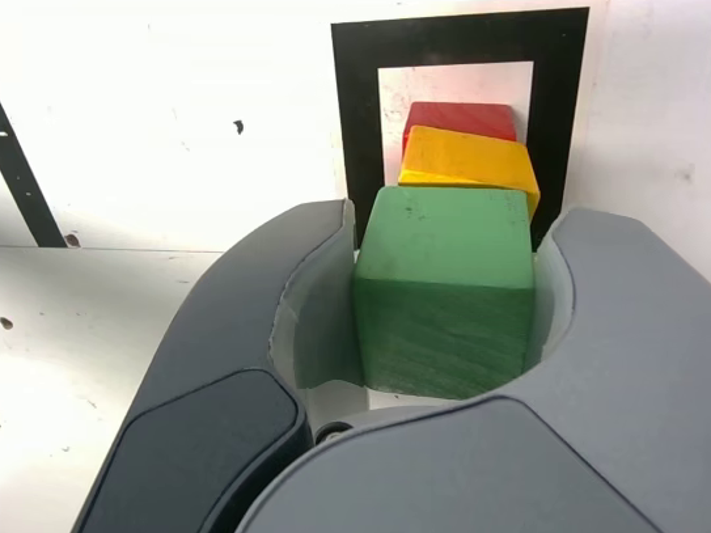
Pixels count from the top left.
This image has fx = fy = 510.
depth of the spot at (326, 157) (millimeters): 235
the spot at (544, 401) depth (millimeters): 63
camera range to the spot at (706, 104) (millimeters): 195
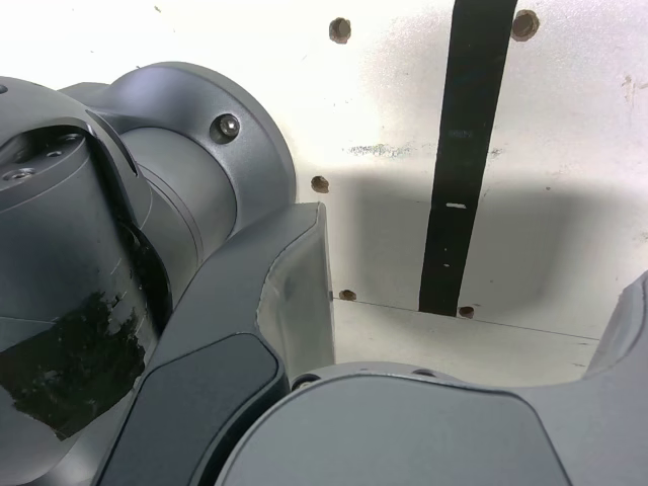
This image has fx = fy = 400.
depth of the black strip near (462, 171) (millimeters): 168
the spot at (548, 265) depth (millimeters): 182
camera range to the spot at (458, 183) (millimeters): 171
